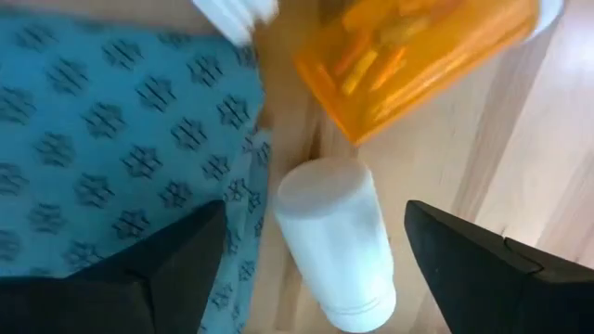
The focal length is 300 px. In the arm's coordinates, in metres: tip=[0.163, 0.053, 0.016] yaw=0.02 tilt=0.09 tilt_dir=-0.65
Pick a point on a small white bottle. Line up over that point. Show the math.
Small white bottle: pixel (338, 246)
Where the gripper would land: (324, 218)
Error right in the picture ≈ 0.003 m
Error up in the picture ≈ -0.005 m
Picture right, in the arm's axes = (cos(yaw), sin(yaw)) = (cos(0.02), sin(0.02)) = (1.000, 0.020)
Picture up, in the arm's axes = (-sin(yaw), cos(yaw)) = (-0.020, 1.000)
Move = error right × picture right + error up × picture up = 0.003 × (1.000, 0.020) + (-0.005) × (-0.020, 1.000) = (0.003, -0.005) m
Goal = tip + move = (0.163, 0.053) + (0.003, -0.005) = (0.166, 0.048) m
Distance to move = √(0.003² + (-0.005)²) = 0.006 m
Lined up already (within 0.02 m)? 0.006 < 0.02, so yes
